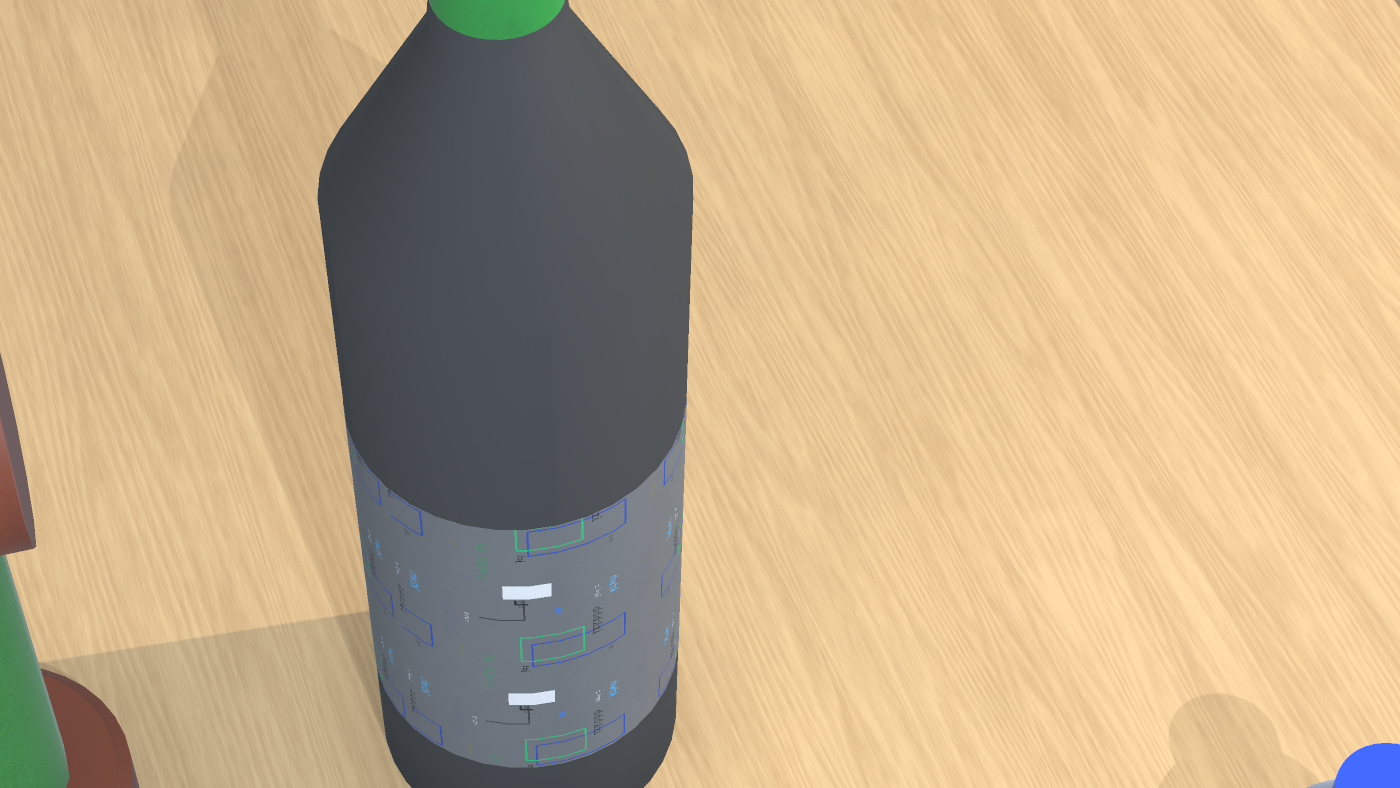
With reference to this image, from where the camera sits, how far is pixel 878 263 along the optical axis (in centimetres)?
94.0

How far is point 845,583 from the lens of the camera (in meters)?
0.858

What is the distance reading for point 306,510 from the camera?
2.855 ft

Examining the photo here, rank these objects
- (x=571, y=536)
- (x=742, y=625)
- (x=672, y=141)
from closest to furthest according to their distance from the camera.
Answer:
(x=672, y=141), (x=571, y=536), (x=742, y=625)

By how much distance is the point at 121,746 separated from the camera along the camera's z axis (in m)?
0.778

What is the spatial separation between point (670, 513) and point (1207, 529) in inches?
9.09

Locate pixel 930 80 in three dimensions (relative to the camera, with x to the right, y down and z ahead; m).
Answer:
(0.083, -0.113, 0.994)

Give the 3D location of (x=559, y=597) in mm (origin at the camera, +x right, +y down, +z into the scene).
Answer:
(-36, 52, 705)

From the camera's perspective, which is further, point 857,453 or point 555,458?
point 857,453

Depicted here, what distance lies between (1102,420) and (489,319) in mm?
337

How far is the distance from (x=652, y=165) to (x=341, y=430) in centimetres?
29.1

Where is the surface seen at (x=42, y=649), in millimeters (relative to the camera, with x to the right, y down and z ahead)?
(-200, 78, 836)

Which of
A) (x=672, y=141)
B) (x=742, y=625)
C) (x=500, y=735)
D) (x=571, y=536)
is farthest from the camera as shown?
(x=742, y=625)

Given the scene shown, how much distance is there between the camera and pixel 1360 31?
101.5 centimetres

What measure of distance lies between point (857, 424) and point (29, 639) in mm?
292

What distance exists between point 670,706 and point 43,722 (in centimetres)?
18.0

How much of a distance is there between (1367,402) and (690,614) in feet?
0.787

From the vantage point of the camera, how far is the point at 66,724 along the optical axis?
0.780 meters

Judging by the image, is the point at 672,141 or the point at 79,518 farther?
the point at 79,518

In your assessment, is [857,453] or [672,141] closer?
[672,141]

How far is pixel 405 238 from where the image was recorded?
0.614 metres

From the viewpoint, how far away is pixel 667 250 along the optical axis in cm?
63.1

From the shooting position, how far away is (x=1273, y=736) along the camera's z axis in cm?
82.8
